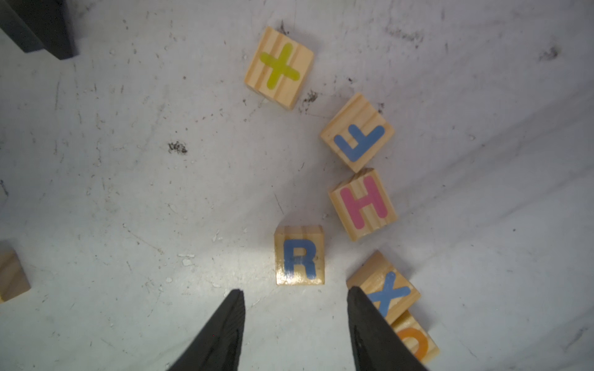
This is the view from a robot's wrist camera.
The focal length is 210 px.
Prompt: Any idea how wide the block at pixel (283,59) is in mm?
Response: 30

